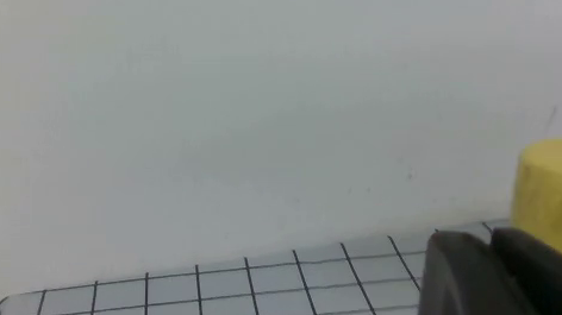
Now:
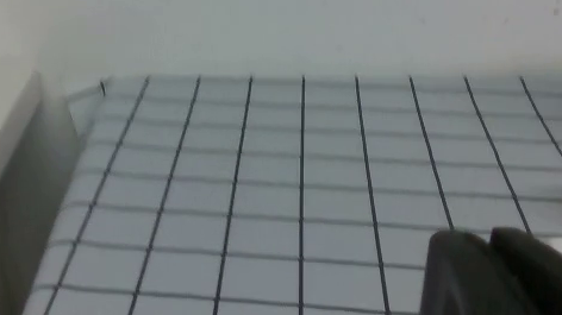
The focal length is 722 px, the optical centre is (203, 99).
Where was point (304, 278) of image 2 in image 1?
out of view
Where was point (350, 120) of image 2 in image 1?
[246, 312]
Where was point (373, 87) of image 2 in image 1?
[262, 267]
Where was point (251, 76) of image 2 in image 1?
[147, 272]
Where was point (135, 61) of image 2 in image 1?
[28, 276]
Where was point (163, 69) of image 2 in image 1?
[58, 279]
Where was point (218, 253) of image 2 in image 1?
out of view
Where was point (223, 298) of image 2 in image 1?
out of view
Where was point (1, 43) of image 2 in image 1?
out of view
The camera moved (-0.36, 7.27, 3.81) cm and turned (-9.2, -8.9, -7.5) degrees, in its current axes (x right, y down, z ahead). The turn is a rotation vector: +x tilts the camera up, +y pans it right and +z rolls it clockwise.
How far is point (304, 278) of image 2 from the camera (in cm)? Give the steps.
Same point in image 1: out of view, so can't triangulate
Estimated depth ~ 41.7 cm
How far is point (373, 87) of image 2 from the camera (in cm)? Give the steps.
Same point in image 1: (262, 267)
Lens distortion: small
With the camera's turn undone = (262, 267) rotated by (9.2, 8.9, 7.5) degrees = (359, 164)
Disparity in y = 164 - 87 = 77 px
Pixels from centre = 164 - 99 = 65 px
Depth = (focal length * move down - pixels from centre * move ahead) / disparity = (722 * 7.27 - 65 * 3.81) / 77 = (5248.94 - 247.65) / 77 = 5001.29 / 77 = 65.0 cm
